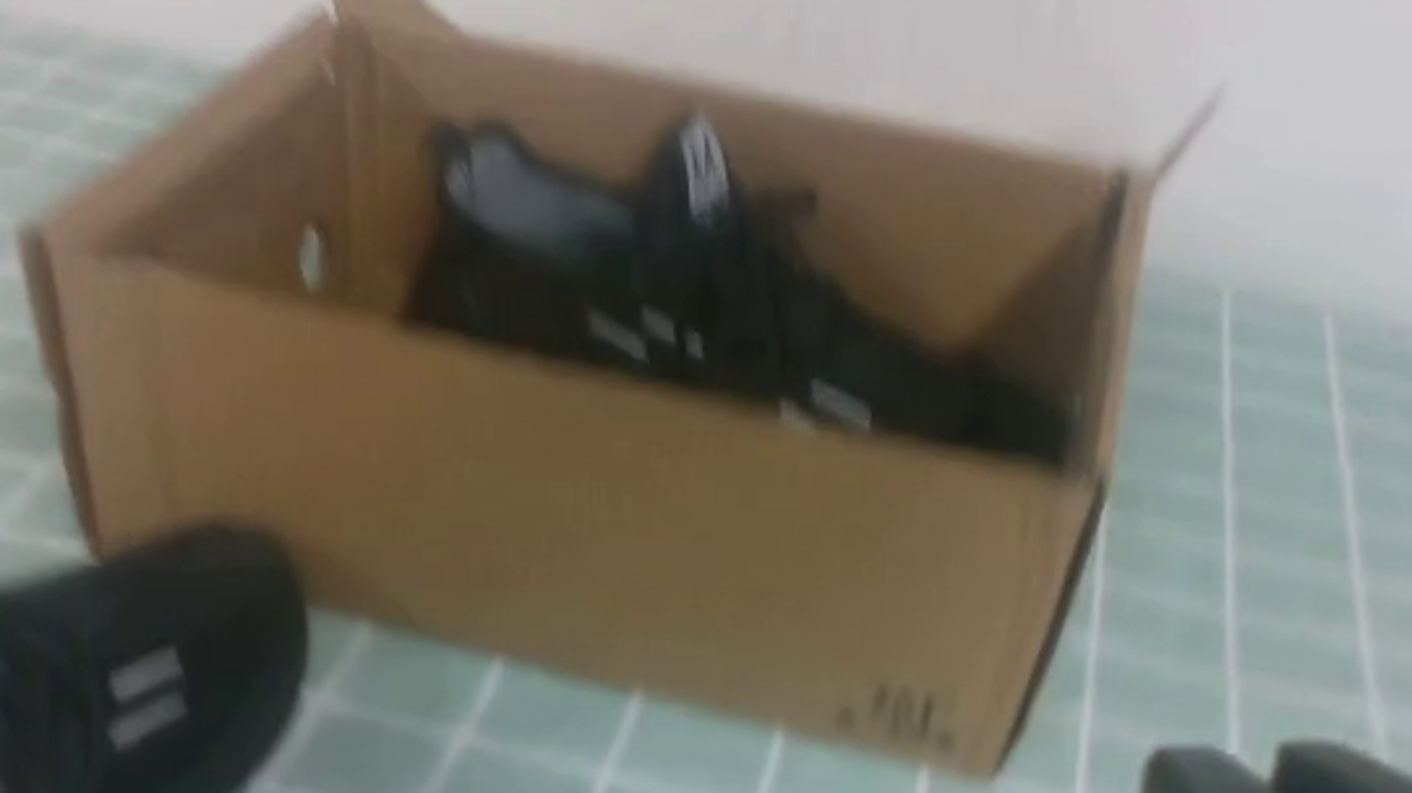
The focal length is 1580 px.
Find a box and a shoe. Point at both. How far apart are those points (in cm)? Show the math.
Box: pixel (862, 590), depth ~ 43.7 cm
Shoe: pixel (43, 729), depth ~ 40.4 cm
Offset in the image plane ~ 21.5 cm
Depth offset = 43.7 - 40.4 = 3.3 cm
Straight-line distance = sqrt(offset in the image plane**2 + depth offset**2) = sqrt(21.5**2 + 3.3**2) = 21.8 cm
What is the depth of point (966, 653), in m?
0.443
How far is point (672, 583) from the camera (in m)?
0.456
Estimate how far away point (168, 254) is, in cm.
50.9
